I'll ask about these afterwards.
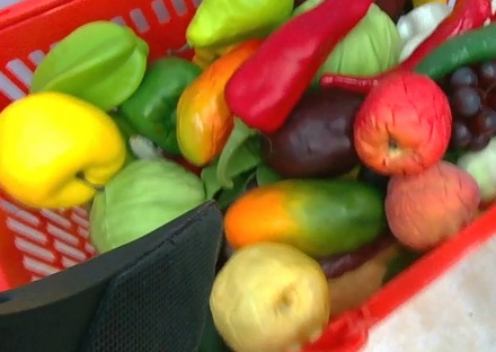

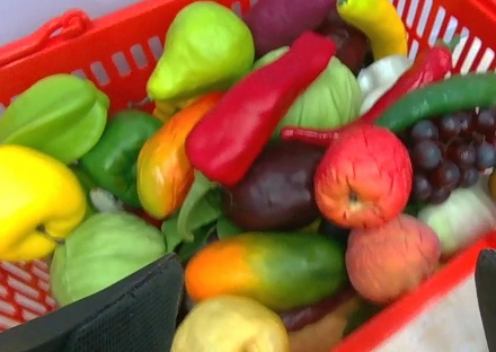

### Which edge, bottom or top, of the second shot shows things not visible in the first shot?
top

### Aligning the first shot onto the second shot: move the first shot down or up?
down

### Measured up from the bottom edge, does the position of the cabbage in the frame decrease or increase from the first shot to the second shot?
decrease

